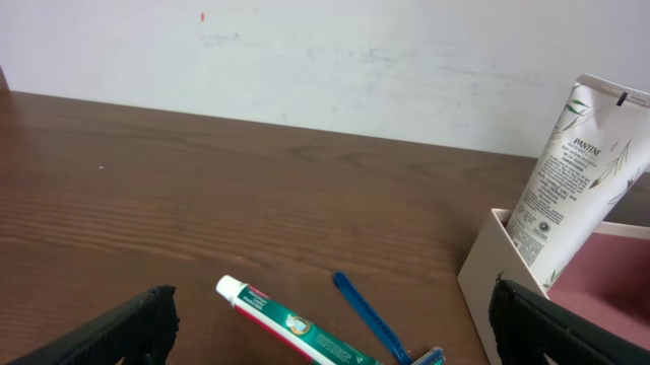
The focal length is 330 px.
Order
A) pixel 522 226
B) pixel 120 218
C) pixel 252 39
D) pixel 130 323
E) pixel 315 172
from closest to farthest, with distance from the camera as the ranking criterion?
pixel 130 323 < pixel 522 226 < pixel 120 218 < pixel 315 172 < pixel 252 39

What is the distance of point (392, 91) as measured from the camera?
57.1 cm

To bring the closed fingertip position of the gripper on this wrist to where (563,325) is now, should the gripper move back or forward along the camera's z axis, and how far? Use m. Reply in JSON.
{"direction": "back", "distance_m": 0.028}

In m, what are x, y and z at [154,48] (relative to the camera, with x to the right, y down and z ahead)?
(-0.286, -0.225, 0.542)

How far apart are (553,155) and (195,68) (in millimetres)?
533

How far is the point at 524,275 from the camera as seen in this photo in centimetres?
23.6

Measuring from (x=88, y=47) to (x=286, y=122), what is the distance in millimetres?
349

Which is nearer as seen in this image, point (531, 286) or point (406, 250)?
point (531, 286)

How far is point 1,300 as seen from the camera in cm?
25.5

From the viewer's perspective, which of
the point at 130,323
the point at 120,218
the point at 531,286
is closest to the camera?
the point at 130,323

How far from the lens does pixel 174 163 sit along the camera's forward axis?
452 millimetres

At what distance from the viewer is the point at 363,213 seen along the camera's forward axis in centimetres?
41.4

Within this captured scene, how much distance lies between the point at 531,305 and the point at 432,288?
0.266 metres

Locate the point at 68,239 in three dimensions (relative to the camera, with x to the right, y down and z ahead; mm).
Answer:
(-250, 54, 315)

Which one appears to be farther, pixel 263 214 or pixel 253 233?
pixel 263 214

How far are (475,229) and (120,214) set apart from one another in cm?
41.7

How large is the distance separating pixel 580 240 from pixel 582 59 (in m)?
0.455

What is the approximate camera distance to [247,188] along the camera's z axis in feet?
1.404

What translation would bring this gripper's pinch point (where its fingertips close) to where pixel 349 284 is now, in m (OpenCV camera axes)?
(0.022, 0.061, 0.213)

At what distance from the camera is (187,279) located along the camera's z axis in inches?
11.65

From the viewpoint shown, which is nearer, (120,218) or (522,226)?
(522,226)

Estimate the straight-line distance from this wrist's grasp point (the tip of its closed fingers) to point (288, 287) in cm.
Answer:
22.0

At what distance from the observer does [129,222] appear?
0.346 m

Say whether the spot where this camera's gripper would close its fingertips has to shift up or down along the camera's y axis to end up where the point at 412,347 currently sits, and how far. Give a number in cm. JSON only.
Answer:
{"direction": "down", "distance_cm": 10.0}

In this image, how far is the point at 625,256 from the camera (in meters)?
0.312

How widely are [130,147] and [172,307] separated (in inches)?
17.94

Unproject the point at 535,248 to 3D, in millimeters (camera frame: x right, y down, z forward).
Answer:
(157, 49, 246)
